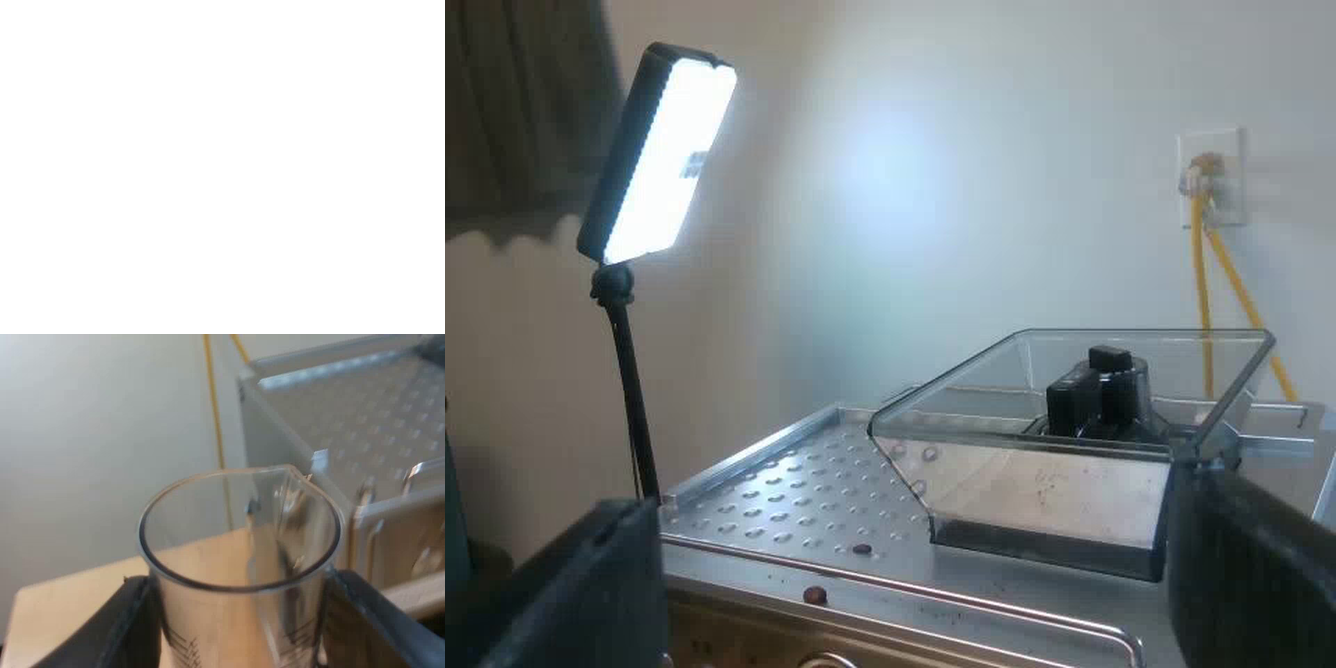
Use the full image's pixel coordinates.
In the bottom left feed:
The distance between the lens and the machine @ (361,424) is 294 millimeters.
As far as I can tell, the spot at (277,422) is 321 millimeters from the camera.
From where the picture was taken, the pale wooden bench @ (69,605) is about 643 millimeters away.
Comparing how far the spot at (232,365) and the spot at (131,654) are from the camera, the farther is the spot at (232,365).
